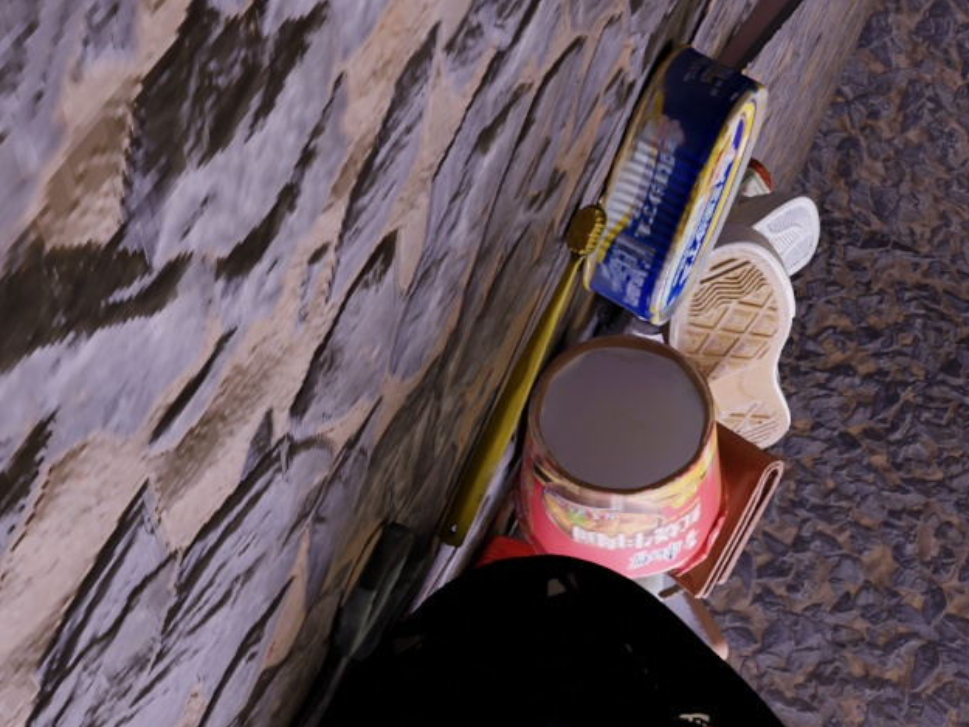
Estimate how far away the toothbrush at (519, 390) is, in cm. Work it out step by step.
Edge pixels: (595, 204), (448, 544)
Real span parallel to the image plane ≈ 18.6 cm
Span in pixels = √((595 - 448)² + (544 - 204)²) = 370 px
Focal length ≈ 1420 px
Depth = focal length × real span / span in pixels = 1420 × 18.6 / 370 = 71.4 cm
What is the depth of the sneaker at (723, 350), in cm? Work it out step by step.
Edge pixels: (735, 226), (728, 429)
Real span parallel to the image plane ≈ 13.9 cm
Span in pixels = √((735 - 728)² + (429 - 226)²) = 203 px
Depth = focal length × real span / span in pixels = 1420 × 13.9 / 203 = 97.2 cm
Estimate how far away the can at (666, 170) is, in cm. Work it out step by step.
Edge pixels: (724, 65), (618, 305)
Real span parallel to the image plane ≈ 14.0 cm
Span in pixels = √((724 - 618)² + (305 - 65)²) = 262 px
Depth = focal length × real span / span in pixels = 1420 × 14.0 / 262 = 75.9 cm
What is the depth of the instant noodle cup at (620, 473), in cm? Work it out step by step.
Edge pixels: (636, 336), (636, 580)
Real span parallel to the image plane ≈ 14.9 cm
Span in pixels = 580 - 336 = 244 px
Depth = focal length × real span / span in pixels = 1420 × 14.9 / 244 = 86.7 cm
